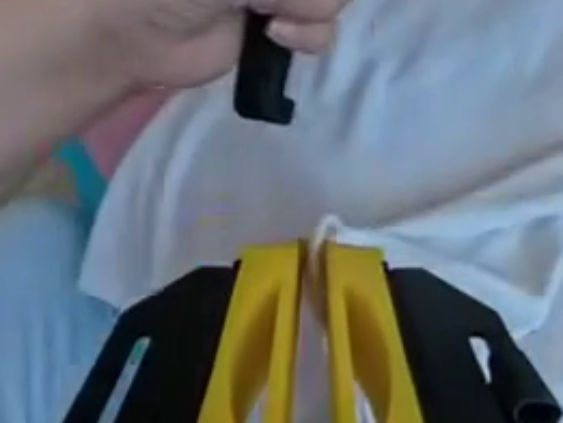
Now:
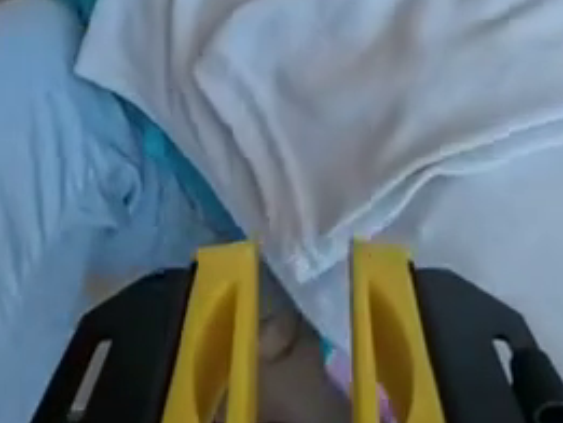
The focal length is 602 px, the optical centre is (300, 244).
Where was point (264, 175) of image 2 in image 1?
hidden
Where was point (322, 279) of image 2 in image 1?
out of view
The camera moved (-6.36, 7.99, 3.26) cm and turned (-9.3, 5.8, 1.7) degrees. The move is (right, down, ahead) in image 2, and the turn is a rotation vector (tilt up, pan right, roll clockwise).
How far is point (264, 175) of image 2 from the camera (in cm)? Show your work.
Same point in image 1: hidden, so can't triangulate
Depth by eye ≈ 28.2 cm
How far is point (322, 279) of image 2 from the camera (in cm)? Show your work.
Same point in image 1: out of view, so can't triangulate
Depth by eye ≈ 26.8 cm
